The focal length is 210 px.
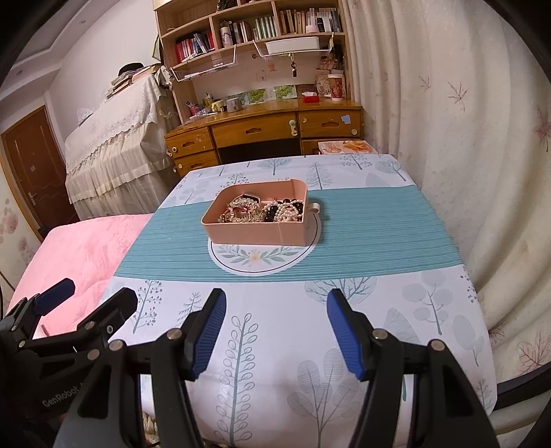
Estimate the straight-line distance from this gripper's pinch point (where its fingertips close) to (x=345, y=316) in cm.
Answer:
5.0

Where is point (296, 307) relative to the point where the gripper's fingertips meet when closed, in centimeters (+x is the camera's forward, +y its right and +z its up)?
(12.7, 2.4, -5.2)

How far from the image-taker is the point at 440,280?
233 mm

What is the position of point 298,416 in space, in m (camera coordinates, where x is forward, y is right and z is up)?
(0.157, 0.022, -0.183)

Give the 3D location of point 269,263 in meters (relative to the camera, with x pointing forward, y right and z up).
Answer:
(0.317, -0.011, -0.039)

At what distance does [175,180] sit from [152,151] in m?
0.288

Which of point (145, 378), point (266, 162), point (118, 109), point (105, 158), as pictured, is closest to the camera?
point (145, 378)

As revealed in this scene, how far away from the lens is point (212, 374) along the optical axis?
0.666 ft

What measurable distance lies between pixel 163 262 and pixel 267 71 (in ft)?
4.970

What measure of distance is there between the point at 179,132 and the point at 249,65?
29.05 inches

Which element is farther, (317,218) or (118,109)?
(118,109)

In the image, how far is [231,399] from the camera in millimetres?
178

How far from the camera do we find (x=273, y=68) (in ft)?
3.836

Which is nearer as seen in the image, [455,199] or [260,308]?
[260,308]

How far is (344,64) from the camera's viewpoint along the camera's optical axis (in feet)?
3.160

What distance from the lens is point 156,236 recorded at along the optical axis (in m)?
0.420

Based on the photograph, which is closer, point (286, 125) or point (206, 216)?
point (206, 216)

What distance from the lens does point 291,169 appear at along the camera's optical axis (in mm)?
533

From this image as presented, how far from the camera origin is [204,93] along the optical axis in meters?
1.320

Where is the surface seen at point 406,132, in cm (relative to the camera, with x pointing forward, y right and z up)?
(51.7, 41.3, 33.4)

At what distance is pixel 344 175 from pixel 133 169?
1.380 meters

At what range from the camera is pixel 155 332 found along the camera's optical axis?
9.84 inches

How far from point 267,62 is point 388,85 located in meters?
0.965

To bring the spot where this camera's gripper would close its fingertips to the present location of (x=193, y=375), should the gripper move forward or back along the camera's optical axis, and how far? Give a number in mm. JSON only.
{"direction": "back", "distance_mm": 67}

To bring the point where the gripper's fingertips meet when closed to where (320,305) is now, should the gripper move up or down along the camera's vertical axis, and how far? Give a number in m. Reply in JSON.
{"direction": "down", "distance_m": 0.050}

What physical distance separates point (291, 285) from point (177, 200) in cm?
41.2

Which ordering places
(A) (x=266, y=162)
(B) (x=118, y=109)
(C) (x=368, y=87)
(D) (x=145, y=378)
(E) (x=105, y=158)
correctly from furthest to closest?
(E) (x=105, y=158) → (B) (x=118, y=109) → (C) (x=368, y=87) → (A) (x=266, y=162) → (D) (x=145, y=378)
